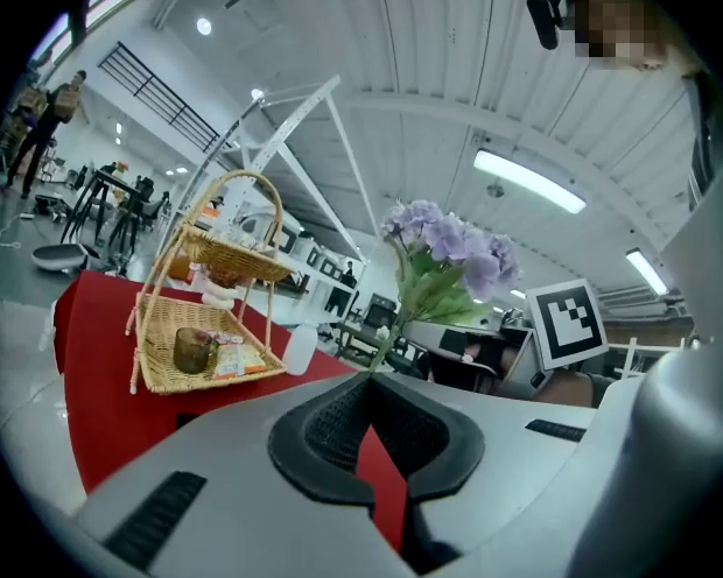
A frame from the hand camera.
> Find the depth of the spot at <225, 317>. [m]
0.37
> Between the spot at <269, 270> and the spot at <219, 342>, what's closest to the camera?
spot at <269, 270>
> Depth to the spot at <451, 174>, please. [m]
1.87
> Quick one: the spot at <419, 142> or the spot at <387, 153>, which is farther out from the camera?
spot at <387, 153>
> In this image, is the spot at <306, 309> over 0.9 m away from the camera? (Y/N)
Y
